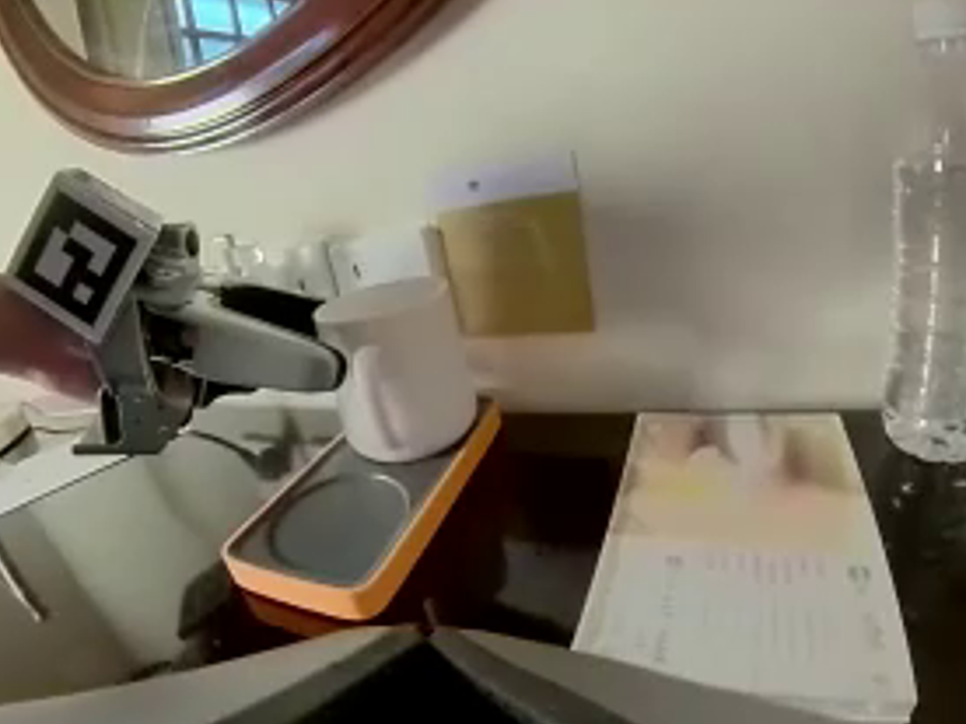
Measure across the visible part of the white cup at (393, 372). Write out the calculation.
Physical size ≈ 7.3 cm
Edge pixels: (339, 387), (464, 354)
Size in the image = √((464 − 339)² + (387 − 354)²) = 129 px
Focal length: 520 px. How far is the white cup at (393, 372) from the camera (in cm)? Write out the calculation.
Distance = focal length × physical size ÷ size in the image = 520 × 7.3 ÷ 129 = 29.4 cm
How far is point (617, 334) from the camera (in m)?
0.34
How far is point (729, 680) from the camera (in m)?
0.14
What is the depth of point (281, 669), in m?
0.09
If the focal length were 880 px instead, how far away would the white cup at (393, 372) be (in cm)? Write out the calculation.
Distance = focal length × physical size ÷ size in the image = 880 × 7.3 ÷ 129 = 49.8 cm
